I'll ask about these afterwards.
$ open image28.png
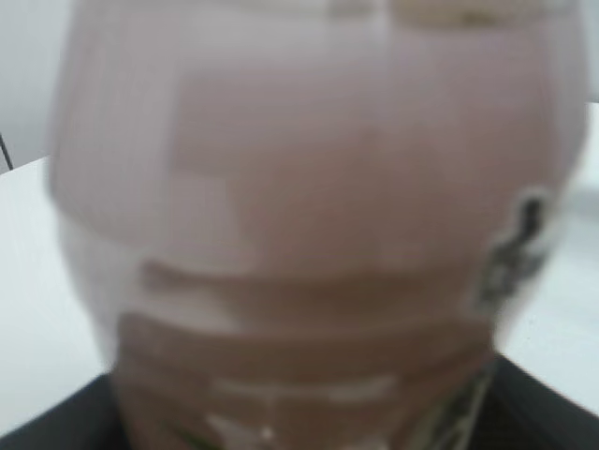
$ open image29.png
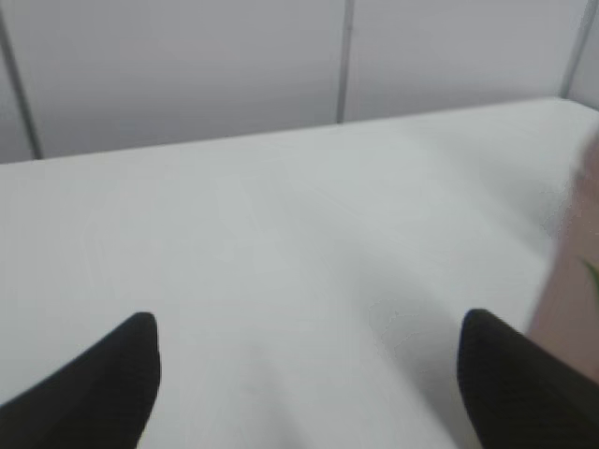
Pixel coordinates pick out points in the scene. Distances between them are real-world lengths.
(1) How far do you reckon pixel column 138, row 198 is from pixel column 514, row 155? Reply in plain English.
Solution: I get 14.6in.
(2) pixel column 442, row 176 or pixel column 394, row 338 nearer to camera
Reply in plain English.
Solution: Pixel column 394, row 338 is nearer the lens.
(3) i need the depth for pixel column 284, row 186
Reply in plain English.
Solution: It's about 15.6in away.
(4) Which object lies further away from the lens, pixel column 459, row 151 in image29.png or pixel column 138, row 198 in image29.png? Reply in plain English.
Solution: Pixel column 459, row 151 in image29.png is the more distant one.
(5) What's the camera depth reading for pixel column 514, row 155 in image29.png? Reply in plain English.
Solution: Looks like 19.0in.
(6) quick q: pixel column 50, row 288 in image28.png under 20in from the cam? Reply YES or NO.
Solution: YES.
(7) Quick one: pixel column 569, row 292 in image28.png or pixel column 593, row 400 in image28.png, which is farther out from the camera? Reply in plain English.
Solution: Pixel column 569, row 292 in image28.png is farther.
